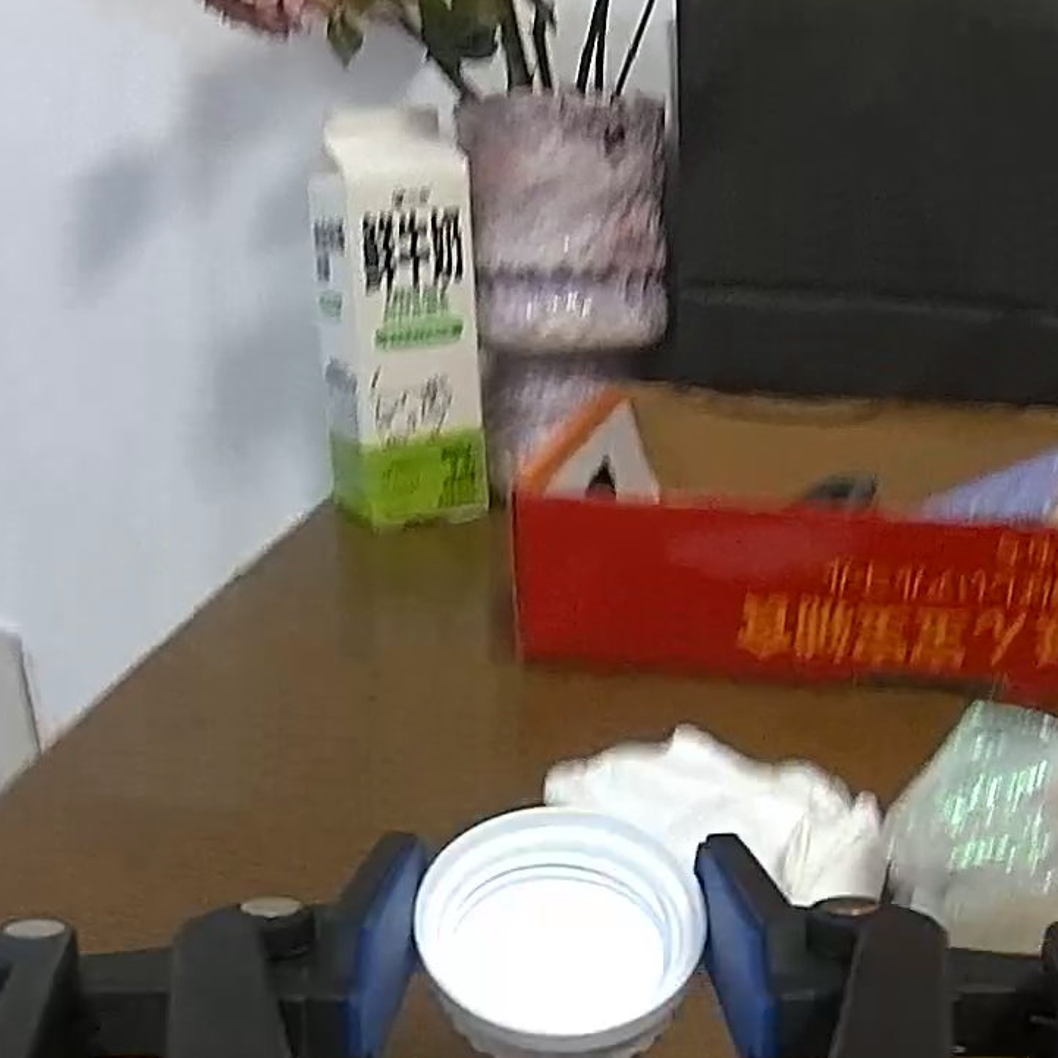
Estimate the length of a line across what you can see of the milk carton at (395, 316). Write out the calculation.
True size ≈ 8.7 cm
Endpoints: (321, 321), (474, 311)
Size in the image = sqrt((474 - 321)^2 + (321 - 311)^2) = 153 px
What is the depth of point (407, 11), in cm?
54.2
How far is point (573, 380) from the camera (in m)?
0.624
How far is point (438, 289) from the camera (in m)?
0.583
